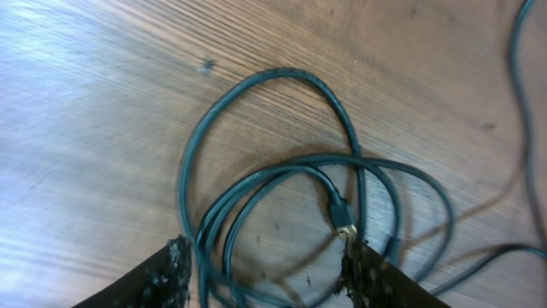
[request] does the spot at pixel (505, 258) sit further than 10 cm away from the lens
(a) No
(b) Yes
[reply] b
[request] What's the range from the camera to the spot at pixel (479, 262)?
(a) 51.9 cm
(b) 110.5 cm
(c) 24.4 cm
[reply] c
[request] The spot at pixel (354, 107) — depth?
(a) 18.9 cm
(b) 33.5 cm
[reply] a
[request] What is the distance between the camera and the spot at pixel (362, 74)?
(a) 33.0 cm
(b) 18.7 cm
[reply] b
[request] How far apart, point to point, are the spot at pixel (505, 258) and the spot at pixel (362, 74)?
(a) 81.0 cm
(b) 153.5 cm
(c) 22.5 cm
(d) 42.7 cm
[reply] c
